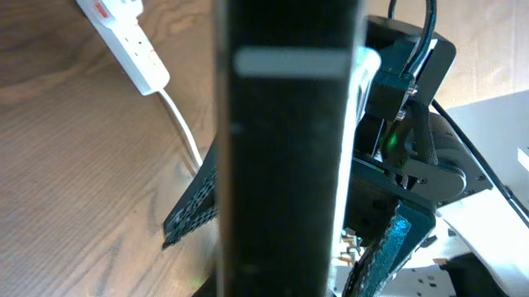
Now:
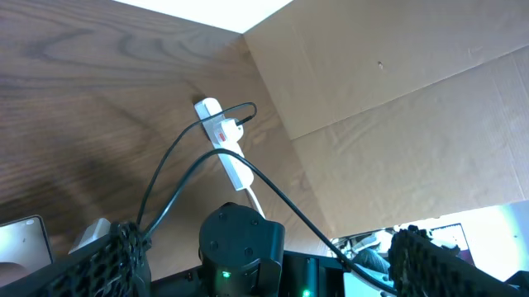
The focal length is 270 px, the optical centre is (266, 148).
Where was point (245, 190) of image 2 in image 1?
[158, 94]
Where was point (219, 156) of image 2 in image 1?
[107, 43]
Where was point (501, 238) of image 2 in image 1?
hidden
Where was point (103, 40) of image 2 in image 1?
out of view
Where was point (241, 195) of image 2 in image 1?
[152, 101]
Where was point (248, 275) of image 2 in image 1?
moved
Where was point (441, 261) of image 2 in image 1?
on the gripper
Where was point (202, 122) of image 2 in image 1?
out of view
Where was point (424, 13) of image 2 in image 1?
out of view
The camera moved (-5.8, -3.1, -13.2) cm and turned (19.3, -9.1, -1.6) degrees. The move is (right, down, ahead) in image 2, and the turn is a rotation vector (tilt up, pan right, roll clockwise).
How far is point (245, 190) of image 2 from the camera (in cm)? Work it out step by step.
Match in image 1: (158, 94)
Lens distortion: small
With the camera's turn undone = (158, 94) rotated by (-19.3, 9.1, 1.6) degrees = (207, 184)
Disparity in x = 207 - 245 = -38 px
Pixels from centre = 207 - 266 = -59 px
Depth = (focal length × move right - pixels from centre × move ahead) / disparity = (270 × (-5.8) - (-59) × (-13.2)) / (-38) = (-1566 - 778.8) / (-38) = -2344.8 / (-38) = 61.7 cm
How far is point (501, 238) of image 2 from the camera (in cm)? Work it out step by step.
Match in image 1: hidden, so can't triangulate
Depth by eye ≈ 255.7 cm
